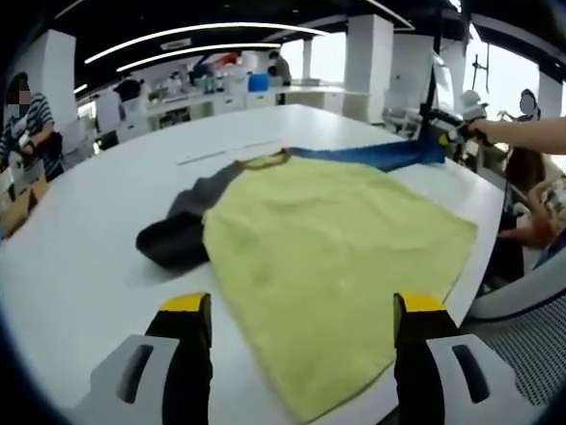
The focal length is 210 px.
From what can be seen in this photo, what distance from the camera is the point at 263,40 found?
4.53 meters

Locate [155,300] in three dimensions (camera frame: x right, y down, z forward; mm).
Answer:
(-139, 94, 175)

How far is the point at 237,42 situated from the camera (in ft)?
14.46

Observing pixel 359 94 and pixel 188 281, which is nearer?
pixel 188 281

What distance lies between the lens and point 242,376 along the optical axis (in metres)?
0.12

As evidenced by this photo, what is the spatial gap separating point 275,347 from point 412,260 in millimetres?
180

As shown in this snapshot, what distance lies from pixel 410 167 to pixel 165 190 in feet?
1.81

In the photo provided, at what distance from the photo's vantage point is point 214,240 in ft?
0.72

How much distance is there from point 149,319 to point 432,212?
1.359ft

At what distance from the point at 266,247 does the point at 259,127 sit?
1.904 ft

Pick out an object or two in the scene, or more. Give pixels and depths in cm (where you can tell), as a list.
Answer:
- white table (70, 271)
- garment (322, 262): 21.2 cm

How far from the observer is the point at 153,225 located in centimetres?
20.5

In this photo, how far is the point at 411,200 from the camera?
301 millimetres

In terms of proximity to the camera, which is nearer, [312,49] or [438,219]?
[438,219]

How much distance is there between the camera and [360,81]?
10.542ft

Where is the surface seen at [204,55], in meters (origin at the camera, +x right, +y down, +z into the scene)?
(-2.366, -4.401, 4.235)

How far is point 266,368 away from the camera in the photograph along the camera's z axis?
12.9cm

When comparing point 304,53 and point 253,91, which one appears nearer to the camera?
point 253,91
